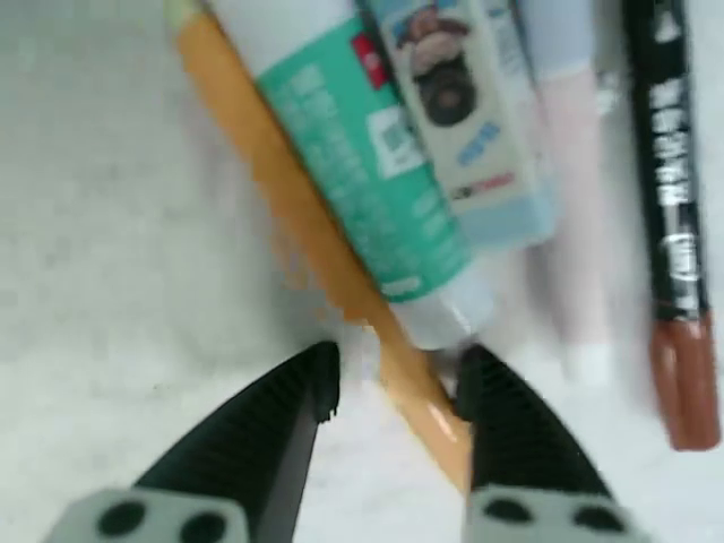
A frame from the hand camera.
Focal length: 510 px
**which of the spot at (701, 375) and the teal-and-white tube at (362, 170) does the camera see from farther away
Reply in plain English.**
Probably the spot at (701, 375).

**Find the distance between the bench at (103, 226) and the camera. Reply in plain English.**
Maybe 12.2 cm.

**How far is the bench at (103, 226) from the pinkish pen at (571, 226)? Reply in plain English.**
I'd say 11.4 cm.

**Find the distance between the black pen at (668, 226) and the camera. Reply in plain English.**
12.9 cm, roughly.

